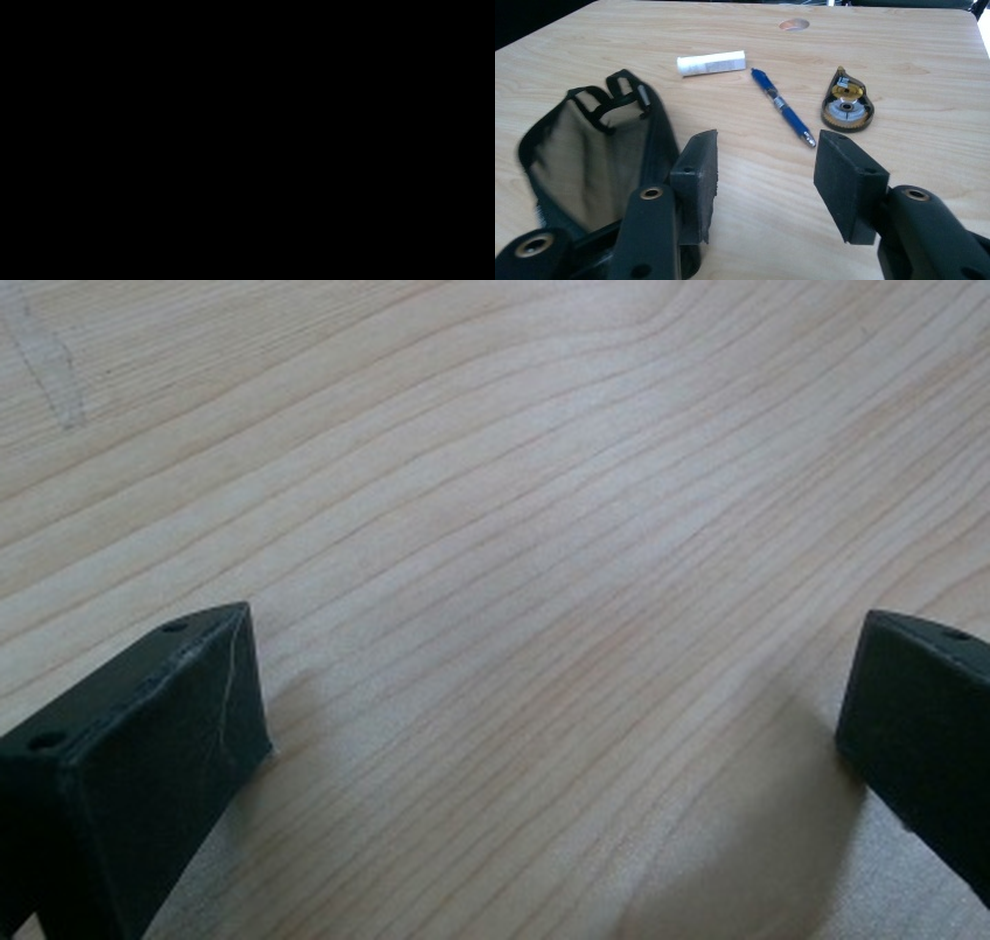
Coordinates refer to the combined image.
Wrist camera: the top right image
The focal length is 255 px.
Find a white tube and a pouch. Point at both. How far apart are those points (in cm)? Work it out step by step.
White tube: pixel (710, 61), depth: about 33.2 cm
Pouch: pixel (594, 158), depth: about 26.2 cm
Offset in the image plane: about 16.5 cm
Depth offset = 33.2 - 26.2 = 7.0 cm
Total distance = sqrt(offset in the image plane^2 + depth offset^2) = sqrt(16.5^2 + 7.0^2) = 17.9 cm
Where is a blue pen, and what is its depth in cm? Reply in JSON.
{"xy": [784, 105], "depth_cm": 26.7}
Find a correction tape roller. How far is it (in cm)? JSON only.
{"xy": [847, 108], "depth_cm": 25.2}
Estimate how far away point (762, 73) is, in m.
0.313
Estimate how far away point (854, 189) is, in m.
0.075
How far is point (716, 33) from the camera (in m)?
0.435
